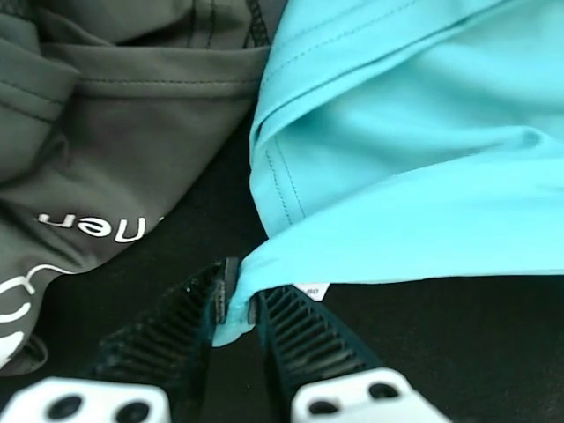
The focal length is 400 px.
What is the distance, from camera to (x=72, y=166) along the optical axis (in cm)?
13.1

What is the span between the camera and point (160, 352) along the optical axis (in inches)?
3.40

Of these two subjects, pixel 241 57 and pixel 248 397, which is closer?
pixel 241 57

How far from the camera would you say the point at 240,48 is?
12.7 cm

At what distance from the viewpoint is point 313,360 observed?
8.5cm

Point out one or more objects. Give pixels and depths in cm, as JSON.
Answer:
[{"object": "dark grey shirt", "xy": [114, 132], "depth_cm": 13.1}]

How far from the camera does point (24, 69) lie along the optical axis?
9.5 centimetres

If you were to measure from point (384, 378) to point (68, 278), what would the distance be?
0.146 m

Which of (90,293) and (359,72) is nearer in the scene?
(359,72)

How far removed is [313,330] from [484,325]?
0.457ft

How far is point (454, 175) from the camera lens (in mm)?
134

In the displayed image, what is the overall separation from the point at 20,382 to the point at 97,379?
0.515 ft

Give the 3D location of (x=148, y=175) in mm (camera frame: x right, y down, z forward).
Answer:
(-44, -11, 142)

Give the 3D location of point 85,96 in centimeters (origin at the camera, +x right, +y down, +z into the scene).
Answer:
(-5.7, -3.3, 12.2)

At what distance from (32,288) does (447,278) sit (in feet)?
0.560

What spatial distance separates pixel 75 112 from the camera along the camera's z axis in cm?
12.5

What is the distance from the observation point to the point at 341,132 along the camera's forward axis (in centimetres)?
14.0

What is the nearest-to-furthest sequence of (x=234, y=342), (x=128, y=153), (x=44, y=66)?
(x=44, y=66) → (x=128, y=153) → (x=234, y=342)
